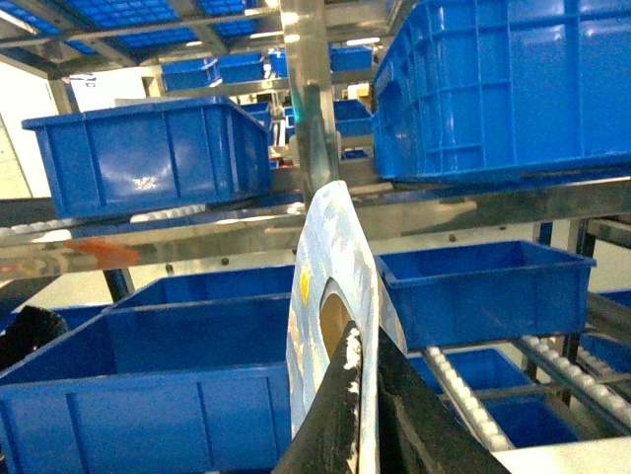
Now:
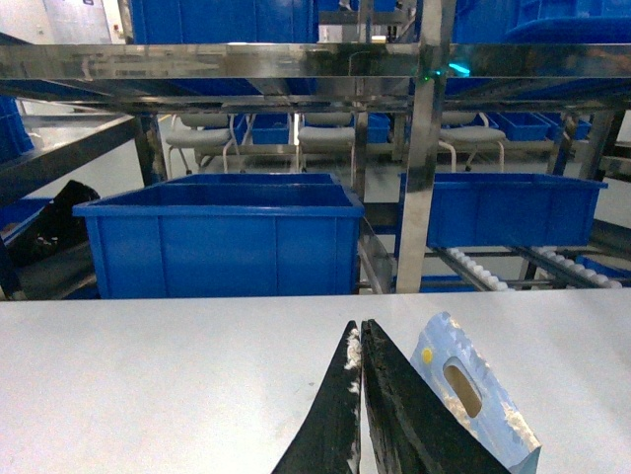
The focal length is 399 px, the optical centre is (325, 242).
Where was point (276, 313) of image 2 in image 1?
out of view
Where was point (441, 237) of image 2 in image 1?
[418, 336]
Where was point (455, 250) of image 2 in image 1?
[436, 350]
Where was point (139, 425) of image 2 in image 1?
out of view
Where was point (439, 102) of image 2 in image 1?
hidden
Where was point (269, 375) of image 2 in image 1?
out of view
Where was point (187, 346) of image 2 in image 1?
out of view
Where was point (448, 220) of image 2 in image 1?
[423, 318]
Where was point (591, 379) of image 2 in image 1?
out of view
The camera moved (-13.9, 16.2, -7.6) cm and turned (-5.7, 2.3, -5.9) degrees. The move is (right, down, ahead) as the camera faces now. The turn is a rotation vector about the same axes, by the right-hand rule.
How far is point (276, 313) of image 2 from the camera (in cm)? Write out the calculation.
In image 1: out of view, so can't triangulate
Depth ~ 57.5 cm
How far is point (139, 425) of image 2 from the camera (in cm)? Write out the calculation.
In image 1: out of view, so can't triangulate
Depth ~ 40.5 cm
